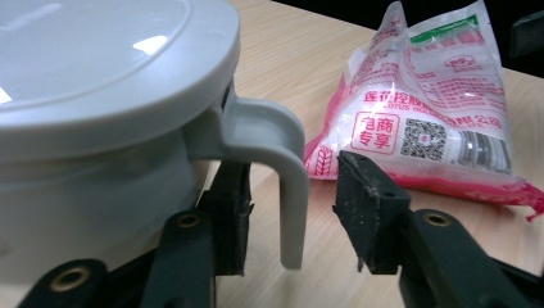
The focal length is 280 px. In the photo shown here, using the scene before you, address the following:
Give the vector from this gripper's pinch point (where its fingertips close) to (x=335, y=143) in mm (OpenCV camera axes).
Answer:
(29, -14, 58)

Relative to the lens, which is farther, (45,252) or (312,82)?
(312,82)

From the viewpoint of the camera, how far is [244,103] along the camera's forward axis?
8.7cm

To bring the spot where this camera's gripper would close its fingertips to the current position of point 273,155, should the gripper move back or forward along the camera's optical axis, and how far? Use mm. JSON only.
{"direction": "back", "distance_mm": 34}

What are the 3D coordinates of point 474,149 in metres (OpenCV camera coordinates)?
(0.111, -0.003, 0.152)

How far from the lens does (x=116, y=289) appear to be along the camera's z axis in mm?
63

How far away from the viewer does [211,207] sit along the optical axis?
0.247 feet

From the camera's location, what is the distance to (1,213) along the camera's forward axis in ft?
0.197

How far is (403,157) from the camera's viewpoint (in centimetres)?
15.9

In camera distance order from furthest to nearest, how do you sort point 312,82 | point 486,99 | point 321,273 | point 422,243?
point 312,82 → point 486,99 → point 321,273 → point 422,243

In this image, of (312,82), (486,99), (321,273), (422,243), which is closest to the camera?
(422,243)

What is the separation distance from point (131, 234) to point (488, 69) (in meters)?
0.230

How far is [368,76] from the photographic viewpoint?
0.619 ft

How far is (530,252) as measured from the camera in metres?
0.147

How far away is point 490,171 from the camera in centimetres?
15.2

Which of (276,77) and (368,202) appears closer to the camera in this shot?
(368,202)

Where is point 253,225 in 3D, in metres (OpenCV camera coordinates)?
(-0.011, 0.041, 0.163)

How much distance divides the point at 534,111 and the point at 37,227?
0.336 meters

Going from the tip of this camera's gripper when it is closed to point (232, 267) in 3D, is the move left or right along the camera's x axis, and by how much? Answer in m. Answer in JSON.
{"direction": "left", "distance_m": 0.021}

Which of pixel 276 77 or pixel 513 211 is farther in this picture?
pixel 276 77

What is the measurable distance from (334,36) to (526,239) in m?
0.311

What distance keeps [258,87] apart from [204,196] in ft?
0.704

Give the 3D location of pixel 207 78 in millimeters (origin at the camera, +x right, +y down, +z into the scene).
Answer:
(-14, -16, 61)

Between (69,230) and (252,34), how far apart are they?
14.70 inches

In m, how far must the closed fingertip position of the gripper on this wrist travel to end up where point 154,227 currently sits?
0.057

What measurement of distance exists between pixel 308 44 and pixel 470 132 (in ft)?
0.819

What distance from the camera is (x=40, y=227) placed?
6.5 centimetres
